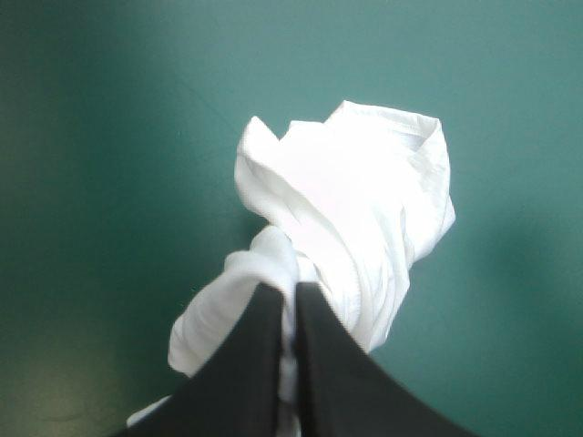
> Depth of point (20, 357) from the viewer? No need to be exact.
34 centimeters
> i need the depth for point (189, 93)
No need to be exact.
39 centimeters
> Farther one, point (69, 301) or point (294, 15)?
point (294, 15)
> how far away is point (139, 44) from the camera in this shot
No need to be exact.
40 centimeters
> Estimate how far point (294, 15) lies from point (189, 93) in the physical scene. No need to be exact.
12 centimeters
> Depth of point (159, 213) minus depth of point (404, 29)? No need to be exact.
-6 centimeters
